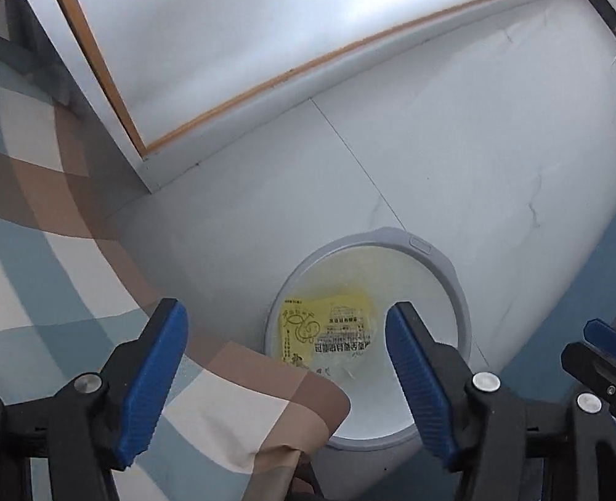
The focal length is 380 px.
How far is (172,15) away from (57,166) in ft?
0.48

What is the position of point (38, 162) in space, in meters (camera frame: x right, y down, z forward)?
(-0.193, -0.059, 0.217)

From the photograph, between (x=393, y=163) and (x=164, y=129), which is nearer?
(x=164, y=129)

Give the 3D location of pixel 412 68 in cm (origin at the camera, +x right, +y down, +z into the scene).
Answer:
(20.2, -33.6, 63.5)

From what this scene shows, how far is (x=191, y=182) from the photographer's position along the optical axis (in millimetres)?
531

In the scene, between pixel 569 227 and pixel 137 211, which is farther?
pixel 569 227

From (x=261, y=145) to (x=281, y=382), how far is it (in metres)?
0.41

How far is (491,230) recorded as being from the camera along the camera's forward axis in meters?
0.62

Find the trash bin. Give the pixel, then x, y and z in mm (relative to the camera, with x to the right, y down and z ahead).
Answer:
(445,281), at (132, 32, 350)

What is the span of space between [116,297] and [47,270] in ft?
0.21

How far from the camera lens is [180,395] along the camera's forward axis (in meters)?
0.21

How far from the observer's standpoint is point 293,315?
0.50 meters

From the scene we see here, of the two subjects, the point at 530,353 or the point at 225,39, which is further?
the point at 530,353

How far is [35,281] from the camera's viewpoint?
5.72 inches

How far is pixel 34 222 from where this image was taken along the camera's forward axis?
177mm

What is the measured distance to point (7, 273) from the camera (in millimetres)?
125

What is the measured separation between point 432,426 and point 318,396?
0.555ft

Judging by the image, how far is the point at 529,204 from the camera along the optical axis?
64.8cm
